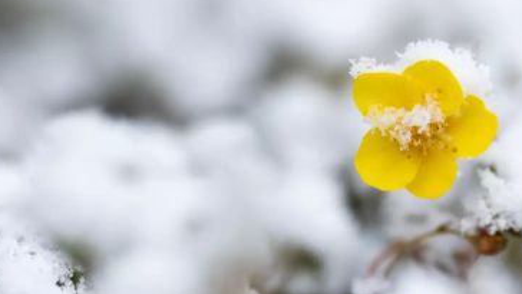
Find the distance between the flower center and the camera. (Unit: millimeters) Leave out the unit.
175
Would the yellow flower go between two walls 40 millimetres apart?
yes
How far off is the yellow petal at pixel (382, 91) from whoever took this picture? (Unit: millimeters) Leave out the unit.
173
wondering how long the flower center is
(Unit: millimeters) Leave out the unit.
12
